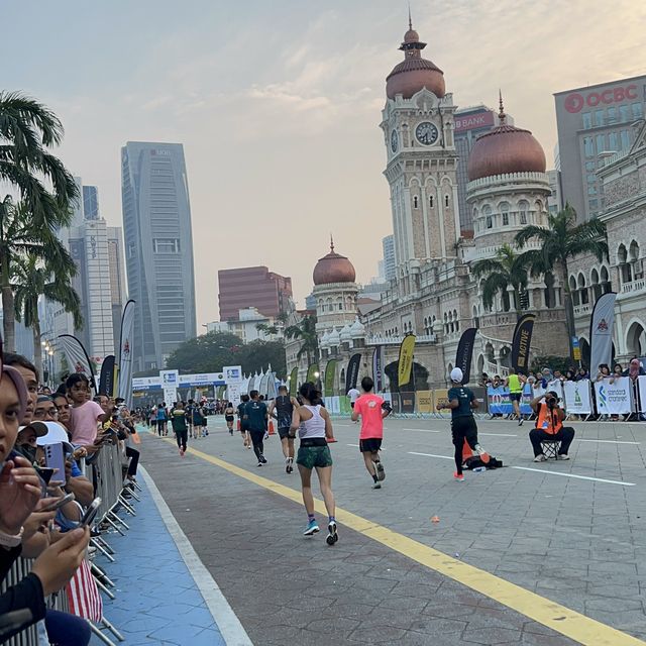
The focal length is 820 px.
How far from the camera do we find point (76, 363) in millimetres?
21875

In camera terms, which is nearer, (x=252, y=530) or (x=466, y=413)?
(x=252, y=530)

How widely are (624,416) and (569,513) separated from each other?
644 inches

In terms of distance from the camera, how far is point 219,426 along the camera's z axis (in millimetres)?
51156

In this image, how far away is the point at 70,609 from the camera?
14.8 ft

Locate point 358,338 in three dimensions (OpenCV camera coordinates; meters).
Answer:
(3.20, 1.40, 73.75)

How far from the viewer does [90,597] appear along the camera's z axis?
15.2 ft

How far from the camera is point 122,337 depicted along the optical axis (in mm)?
20578

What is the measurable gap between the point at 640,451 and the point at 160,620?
10.9m

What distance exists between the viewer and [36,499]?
243cm

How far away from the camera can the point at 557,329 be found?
58.5 metres

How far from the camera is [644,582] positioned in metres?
5.95

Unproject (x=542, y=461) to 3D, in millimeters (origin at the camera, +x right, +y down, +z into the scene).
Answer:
(3732, 2359, 14023)

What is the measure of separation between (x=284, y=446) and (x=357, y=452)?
8.44ft

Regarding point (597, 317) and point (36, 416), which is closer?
point (36, 416)

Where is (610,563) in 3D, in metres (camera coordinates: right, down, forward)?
(2.28, 1.91, 6.56)

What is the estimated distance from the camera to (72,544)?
2520 mm

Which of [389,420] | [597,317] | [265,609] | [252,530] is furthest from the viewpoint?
[389,420]

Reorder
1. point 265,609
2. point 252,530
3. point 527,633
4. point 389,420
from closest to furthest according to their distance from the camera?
point 527,633 → point 265,609 → point 252,530 → point 389,420

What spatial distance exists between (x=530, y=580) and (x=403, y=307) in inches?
2889

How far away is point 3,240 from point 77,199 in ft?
15.3

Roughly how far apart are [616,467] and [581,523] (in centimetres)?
463

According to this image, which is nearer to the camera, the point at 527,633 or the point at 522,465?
the point at 527,633
